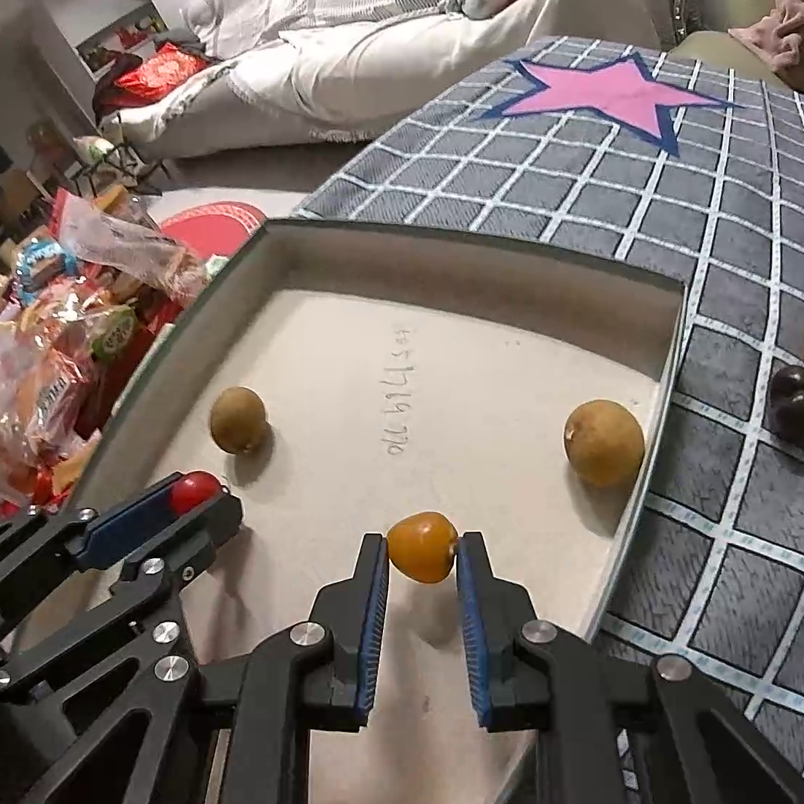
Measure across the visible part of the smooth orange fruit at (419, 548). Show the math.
Physical span ≈ 1.9 cm
Edges: (414, 579), (426, 511)
Span in pixels = √((426 - 414)² + (579 - 511)²) = 69 px
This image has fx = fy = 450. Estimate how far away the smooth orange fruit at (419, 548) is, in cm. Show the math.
Depth = focal length × physical span / span in pixels = 450 × 1.9 / 69 = 12.4 cm
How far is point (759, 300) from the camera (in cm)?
15.6
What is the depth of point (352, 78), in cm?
88.2
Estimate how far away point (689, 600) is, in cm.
11.7
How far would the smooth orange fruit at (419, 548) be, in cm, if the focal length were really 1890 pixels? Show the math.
Depth = focal length × physical span / span in pixels = 1890 × 1.9 / 69 = 52.0 cm
